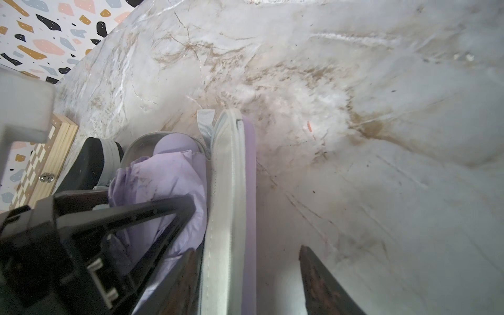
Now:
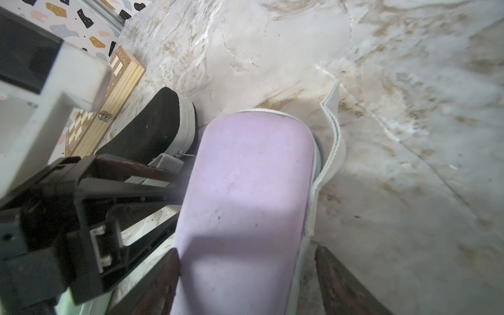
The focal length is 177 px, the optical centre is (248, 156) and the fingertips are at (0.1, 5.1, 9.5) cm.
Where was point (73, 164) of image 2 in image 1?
[29, 212]
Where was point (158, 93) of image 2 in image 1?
[84, 143]
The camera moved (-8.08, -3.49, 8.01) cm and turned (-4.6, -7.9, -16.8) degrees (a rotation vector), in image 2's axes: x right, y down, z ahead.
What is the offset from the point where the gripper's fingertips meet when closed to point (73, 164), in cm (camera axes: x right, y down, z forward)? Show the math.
Same point in image 1: (29, 212)
Lens distortion: small, but non-square pixels can throw off triangulation
Depth ≈ 12.4 cm
Right of the camera = (x - centre x) · depth / focal length = (73 - 248) · 12.4 / 177 = -12.3 cm
Down from the camera = (y - centre y) · depth / focal length = (164 - 156) · 12.4 / 177 = 0.6 cm
Offset = (right, down, depth) - fingertips = (-12.3, 0.6, 12.4) - (0.1, 5.1, 9.5) = (-12.4, -4.5, 2.9) cm
Between the fingers? no
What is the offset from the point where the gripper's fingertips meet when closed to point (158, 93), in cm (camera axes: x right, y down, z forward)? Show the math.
Same point in image 1: (84, 143)
Lens distortion: small
Corrected for the turn = (84, 143) rotated by (4.6, 7.9, 16.8) degrees = (133, 91)
Parallax in x = 133 - 158 = -25 px
Pixels from centre = 133 - 248 = -115 px
Depth = (focal length · move right - pixels from centre · move ahead) / parallax = (177 · (-8.08) - (-115) · 8.01) / (-25) = (-1430.16 - (-921.15)) / (-25) = -509.01 / (-25) = 20.4 cm
Right of the camera ≈ -10.4 cm
Down from the camera ≈ -6.8 cm
Offset = (right, down, depth) - fingertips = (-10.4, -6.8, 20.4) - (0.1, 5.1, 9.5) = (-10.5, -11.9, 10.9) cm
Between the fingers? no
